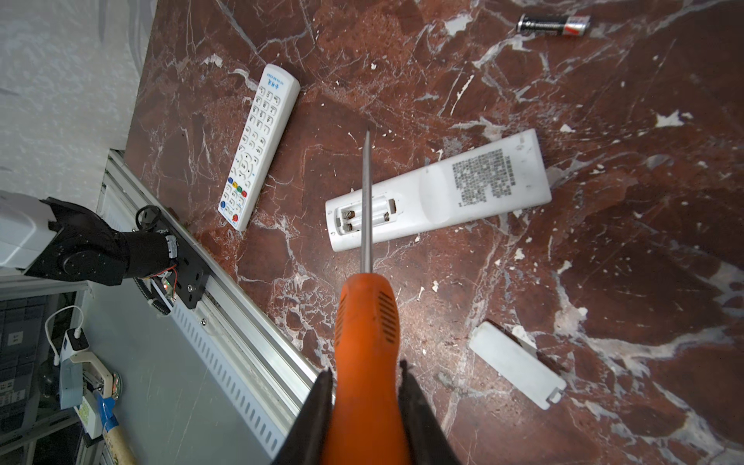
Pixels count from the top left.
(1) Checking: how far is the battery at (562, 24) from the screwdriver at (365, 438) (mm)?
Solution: Roughly 251 millimetres
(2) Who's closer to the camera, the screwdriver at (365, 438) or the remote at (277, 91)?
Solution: The screwdriver
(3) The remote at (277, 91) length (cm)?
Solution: Roughly 18.0 centimetres
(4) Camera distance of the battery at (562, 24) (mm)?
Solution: Roughly 177 millimetres
